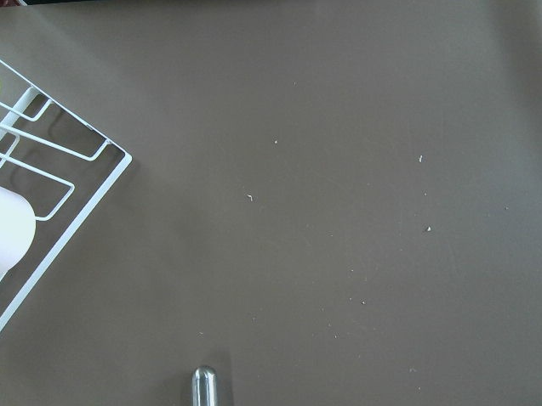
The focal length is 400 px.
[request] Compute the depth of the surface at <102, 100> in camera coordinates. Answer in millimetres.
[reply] 419 millimetres
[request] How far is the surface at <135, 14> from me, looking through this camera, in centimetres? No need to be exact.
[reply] 44 centimetres
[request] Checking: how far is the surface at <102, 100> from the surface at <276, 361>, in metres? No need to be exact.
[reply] 0.32 metres
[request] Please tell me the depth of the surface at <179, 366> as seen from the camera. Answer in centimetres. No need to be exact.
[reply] 37 centimetres
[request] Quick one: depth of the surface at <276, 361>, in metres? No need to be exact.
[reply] 0.37 metres
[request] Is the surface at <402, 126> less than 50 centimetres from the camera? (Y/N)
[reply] Y
